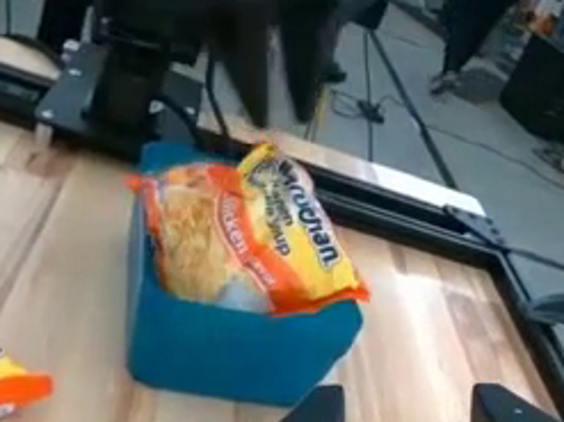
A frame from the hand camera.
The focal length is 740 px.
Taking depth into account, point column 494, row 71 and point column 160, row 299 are 5.038m apart.
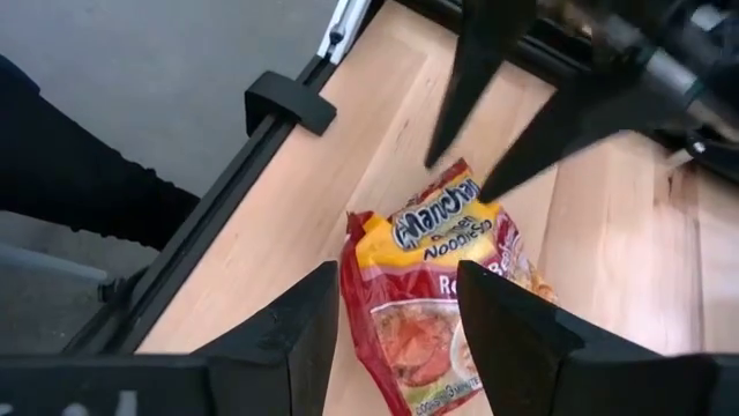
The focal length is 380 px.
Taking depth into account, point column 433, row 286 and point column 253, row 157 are 0.144m apart.
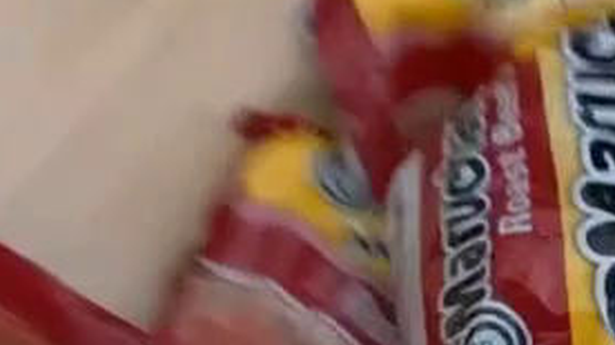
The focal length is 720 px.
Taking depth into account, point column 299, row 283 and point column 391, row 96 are 0.052m apart.
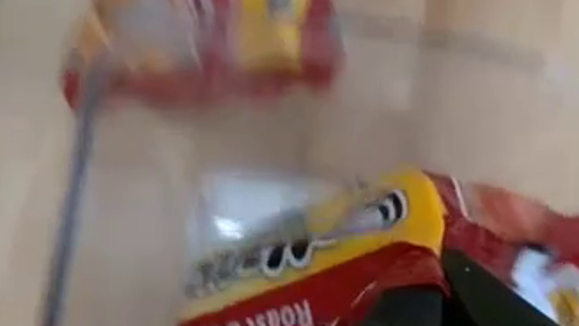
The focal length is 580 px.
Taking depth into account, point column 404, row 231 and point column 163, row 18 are 0.161m apart.
